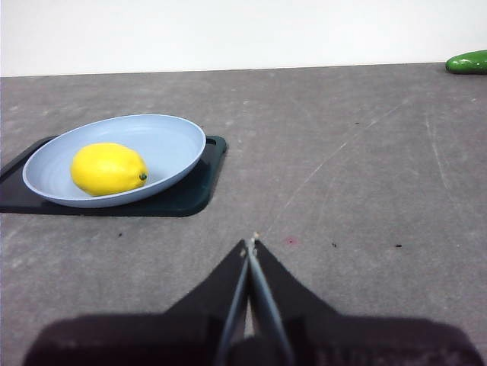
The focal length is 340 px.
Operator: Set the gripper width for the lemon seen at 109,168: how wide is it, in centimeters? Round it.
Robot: 7 cm
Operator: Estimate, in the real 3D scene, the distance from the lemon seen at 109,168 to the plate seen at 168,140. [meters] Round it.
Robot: 0.13 m
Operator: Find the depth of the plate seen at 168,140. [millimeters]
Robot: 448 mm
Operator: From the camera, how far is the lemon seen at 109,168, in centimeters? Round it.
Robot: 33 cm
